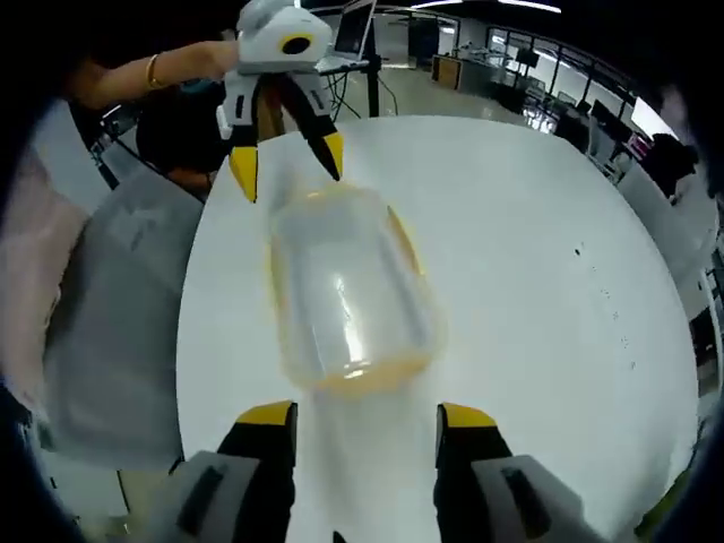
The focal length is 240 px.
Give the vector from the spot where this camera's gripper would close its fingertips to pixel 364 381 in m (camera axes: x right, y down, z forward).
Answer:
(-0.011, 0.027, 0.073)

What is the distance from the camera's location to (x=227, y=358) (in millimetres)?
214

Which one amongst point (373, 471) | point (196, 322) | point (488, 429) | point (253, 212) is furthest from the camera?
point (253, 212)

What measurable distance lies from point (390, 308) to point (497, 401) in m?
0.141

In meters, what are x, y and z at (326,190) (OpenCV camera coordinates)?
(-0.056, -0.147, 0.329)

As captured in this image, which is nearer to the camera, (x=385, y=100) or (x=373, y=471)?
(x=373, y=471)

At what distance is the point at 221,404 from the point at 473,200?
1.352 feet

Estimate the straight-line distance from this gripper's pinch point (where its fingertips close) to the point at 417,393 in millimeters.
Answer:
83

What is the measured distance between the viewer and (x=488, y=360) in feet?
0.661

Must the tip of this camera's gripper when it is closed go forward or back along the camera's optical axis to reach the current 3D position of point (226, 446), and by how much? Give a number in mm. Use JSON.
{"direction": "back", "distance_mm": 66}

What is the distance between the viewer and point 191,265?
0.280 meters

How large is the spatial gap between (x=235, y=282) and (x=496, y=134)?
2.183 feet

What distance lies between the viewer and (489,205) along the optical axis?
305 mm

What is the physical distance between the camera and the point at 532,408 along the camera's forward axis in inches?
6.75

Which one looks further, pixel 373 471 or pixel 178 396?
pixel 178 396

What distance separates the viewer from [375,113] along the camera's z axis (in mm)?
680

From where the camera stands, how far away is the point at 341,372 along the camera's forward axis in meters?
0.205

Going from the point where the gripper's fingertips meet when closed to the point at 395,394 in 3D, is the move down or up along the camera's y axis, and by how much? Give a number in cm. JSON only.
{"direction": "down", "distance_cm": 3.7}

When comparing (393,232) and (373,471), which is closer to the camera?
(373,471)

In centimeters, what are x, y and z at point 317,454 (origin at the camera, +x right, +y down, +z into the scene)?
(-4.1, 14.4, 16.9)

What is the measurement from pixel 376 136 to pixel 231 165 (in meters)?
0.367

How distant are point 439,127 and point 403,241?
39.6 centimetres

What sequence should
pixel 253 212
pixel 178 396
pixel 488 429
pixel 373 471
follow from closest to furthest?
pixel 488 429 < pixel 373 471 < pixel 178 396 < pixel 253 212

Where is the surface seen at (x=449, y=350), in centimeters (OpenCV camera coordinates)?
(8.1, 5.7, 21.0)

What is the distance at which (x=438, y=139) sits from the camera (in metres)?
0.411

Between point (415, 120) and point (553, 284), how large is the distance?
48.8cm

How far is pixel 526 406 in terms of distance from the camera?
0.570ft
